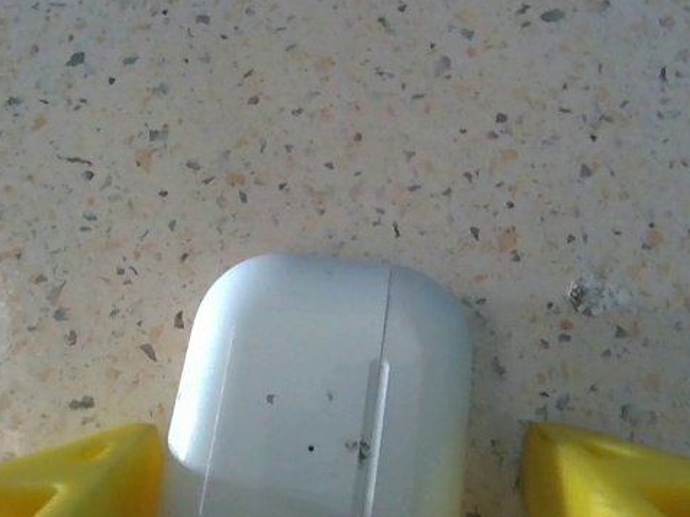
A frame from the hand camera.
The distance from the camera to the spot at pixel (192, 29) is 123 mm.
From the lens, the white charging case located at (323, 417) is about 77 mm away.
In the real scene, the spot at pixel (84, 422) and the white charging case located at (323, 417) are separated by 48 mm, point to point.
